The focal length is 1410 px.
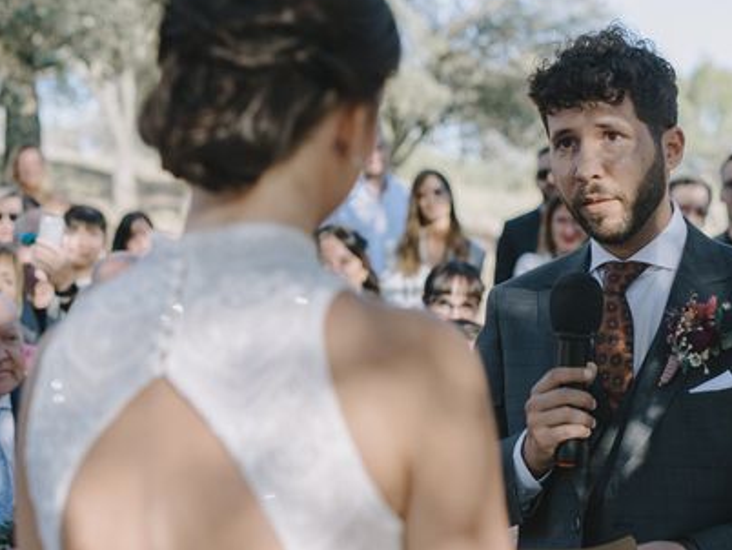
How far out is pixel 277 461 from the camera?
155cm

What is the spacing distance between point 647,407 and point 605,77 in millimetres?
743

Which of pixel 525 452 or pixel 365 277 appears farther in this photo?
pixel 365 277

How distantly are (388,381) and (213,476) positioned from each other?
0.73ft

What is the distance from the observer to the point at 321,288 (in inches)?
62.9

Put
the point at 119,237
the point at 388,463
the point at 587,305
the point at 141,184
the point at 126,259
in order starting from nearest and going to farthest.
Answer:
the point at 388,463
the point at 587,305
the point at 126,259
the point at 119,237
the point at 141,184

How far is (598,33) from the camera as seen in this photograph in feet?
10.7

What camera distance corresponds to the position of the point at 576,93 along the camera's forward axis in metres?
3.17

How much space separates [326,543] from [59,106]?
160 ft

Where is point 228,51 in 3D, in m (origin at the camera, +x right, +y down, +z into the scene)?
(-0.16, -0.25, 1.62)

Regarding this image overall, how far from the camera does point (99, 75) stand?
3197 cm

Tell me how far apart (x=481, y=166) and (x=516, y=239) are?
1693 inches

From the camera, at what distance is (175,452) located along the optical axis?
1.59 m

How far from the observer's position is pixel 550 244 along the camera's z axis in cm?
862

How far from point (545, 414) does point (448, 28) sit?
43275 millimetres

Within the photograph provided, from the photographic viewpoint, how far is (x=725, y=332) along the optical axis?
295 cm

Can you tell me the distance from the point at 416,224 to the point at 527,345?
6402mm

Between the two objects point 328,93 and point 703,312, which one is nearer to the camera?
point 328,93

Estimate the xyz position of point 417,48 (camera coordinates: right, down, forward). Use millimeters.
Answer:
(1448, -6294, 39425)

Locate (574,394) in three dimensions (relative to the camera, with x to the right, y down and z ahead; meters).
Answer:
(0.40, 0.23, 2.67)

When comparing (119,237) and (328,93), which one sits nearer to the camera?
(328,93)

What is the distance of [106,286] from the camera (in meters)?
1.72

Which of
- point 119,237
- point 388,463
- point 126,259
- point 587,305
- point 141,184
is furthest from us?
point 141,184
